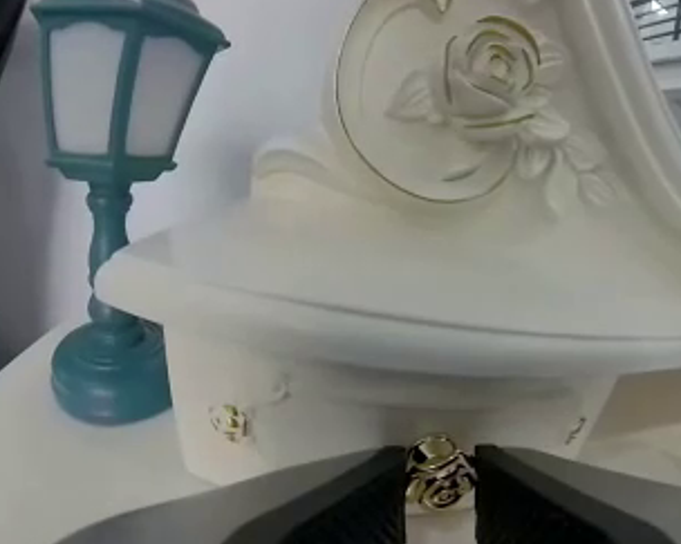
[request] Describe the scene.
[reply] A gripper is at an ornate gold knob on the front of a cream-white piece of furniture with carved, gold-trimmed decoration. A teal lantern-style lamp with pale panels stands to the left on a white surface. The wall behind is plain and pale.
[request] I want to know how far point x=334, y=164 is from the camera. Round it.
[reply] about 0.18 meters
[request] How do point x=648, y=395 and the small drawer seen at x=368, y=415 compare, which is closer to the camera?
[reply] the small drawer seen at x=368, y=415
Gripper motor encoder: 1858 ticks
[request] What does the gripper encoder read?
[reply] 1858 ticks
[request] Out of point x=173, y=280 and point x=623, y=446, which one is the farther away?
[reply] point x=623, y=446
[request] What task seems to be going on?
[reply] The gripper seems to be grasping a gold knob, likely to open or close a small drawer.
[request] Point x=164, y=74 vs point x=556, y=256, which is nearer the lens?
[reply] point x=164, y=74
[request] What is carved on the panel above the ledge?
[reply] A rose with leaves
